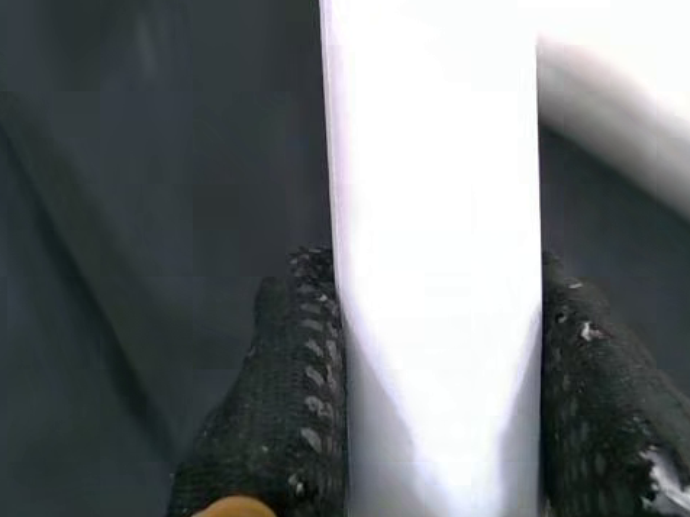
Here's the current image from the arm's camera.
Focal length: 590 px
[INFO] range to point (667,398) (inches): 2.3
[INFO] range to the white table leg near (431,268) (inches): 2.8
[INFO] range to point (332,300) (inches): 3.1
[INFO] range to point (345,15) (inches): 3.0
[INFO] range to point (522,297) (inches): 2.9
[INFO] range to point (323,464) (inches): 2.4
